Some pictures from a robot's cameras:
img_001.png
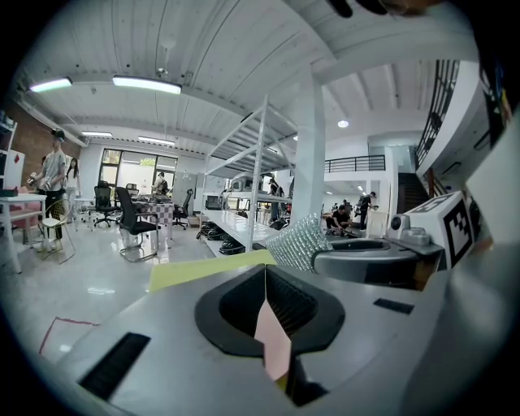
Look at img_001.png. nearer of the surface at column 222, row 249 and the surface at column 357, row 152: surface at column 222, row 249
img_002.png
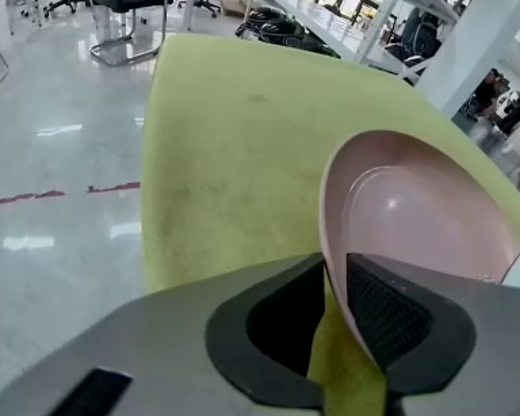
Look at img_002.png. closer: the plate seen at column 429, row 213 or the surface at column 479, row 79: plate seen at column 429, row 213
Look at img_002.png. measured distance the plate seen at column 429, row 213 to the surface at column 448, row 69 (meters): 1.0
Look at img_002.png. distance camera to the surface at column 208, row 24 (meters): 2.0
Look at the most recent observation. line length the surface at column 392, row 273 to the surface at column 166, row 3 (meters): 2.0
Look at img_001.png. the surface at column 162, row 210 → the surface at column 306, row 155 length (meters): 2.3
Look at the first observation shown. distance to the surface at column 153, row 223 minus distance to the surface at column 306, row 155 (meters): 0.5
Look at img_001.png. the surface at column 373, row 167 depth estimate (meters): 5.1
